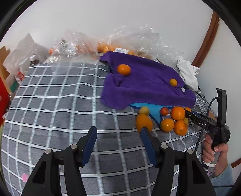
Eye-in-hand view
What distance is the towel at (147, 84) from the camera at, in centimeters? 27.9 cm
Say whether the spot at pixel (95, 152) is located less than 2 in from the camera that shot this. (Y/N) N
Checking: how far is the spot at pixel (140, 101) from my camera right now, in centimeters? 22.0 cm
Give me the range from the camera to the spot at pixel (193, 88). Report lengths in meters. 0.363 m
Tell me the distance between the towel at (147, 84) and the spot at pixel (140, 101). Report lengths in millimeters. 90 mm
